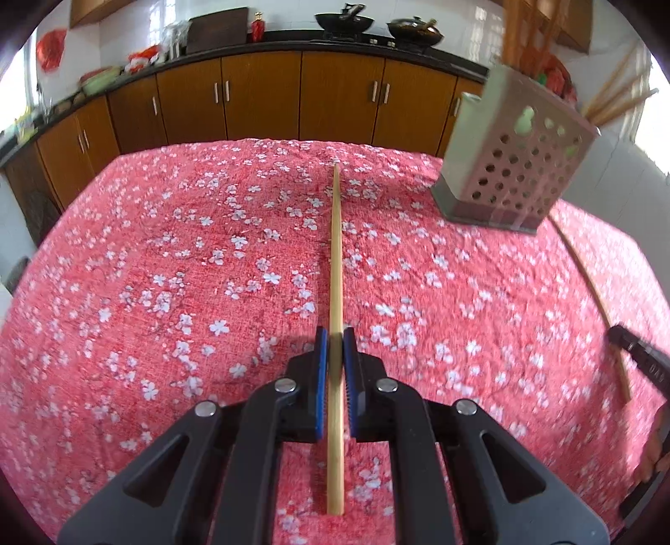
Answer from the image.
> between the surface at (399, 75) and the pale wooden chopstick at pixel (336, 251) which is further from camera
The surface at (399, 75) is deeper.
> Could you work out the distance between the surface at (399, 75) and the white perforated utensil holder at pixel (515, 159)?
Close to 113.6 cm.
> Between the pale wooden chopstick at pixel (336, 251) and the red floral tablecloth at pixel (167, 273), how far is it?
Estimated: 11.4 cm.
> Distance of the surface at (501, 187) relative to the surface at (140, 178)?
roughly 36.8 cm
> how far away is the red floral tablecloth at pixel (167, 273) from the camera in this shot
Close to 14.5 cm.
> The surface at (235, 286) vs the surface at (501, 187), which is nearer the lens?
I'd say the surface at (235, 286).
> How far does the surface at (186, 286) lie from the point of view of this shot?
Somewhere near 14.0 cm.
